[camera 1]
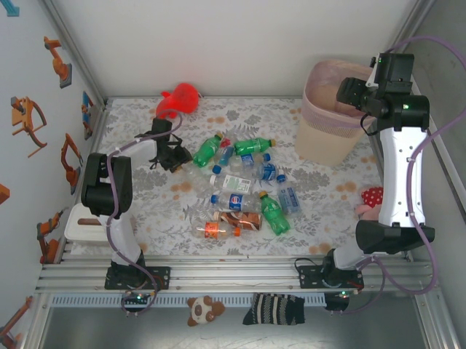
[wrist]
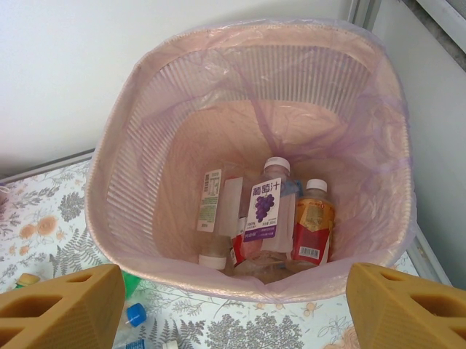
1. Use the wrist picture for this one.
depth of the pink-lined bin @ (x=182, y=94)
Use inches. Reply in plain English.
That's 13.6 inches.
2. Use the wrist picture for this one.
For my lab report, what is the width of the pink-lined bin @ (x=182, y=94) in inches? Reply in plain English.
Just about 9.8 inches.
